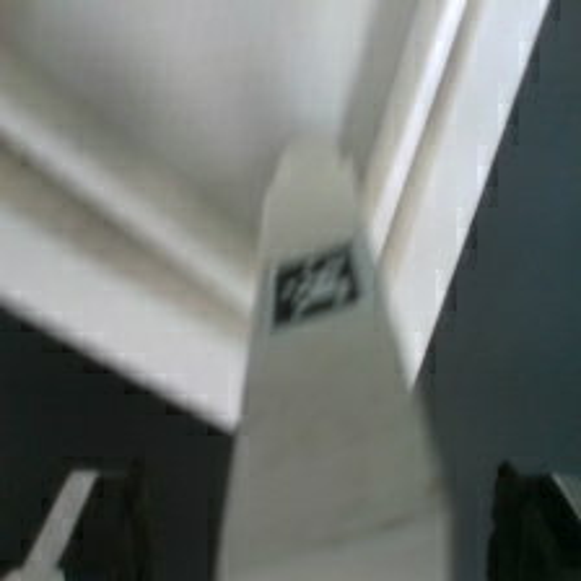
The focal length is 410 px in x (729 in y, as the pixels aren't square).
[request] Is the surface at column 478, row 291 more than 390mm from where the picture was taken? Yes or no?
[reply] No.
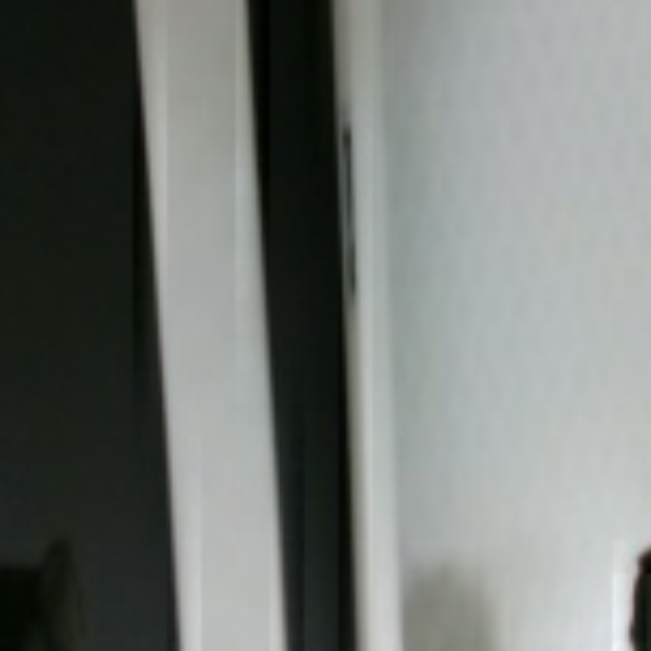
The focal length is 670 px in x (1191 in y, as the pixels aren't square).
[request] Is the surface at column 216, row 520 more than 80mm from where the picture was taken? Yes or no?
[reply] Yes.
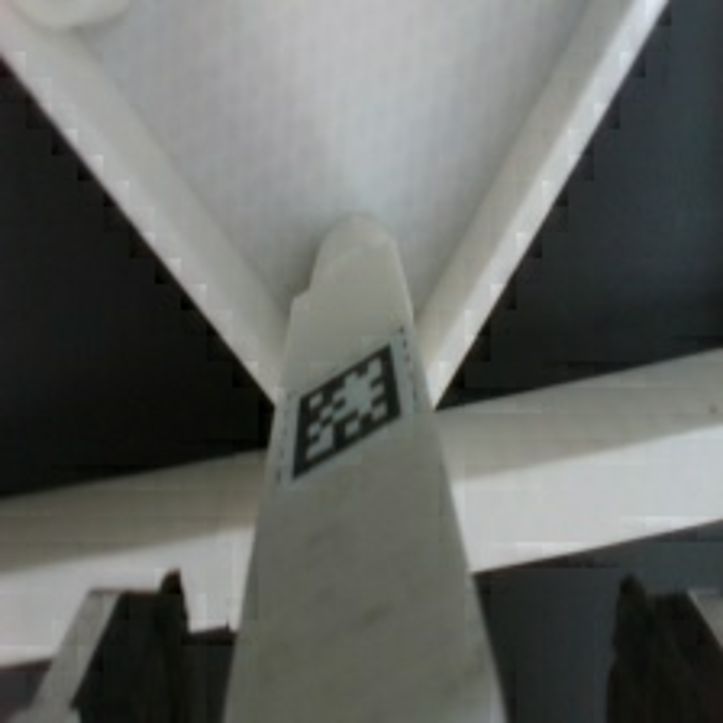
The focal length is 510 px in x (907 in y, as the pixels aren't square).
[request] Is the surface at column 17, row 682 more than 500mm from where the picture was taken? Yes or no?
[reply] No.
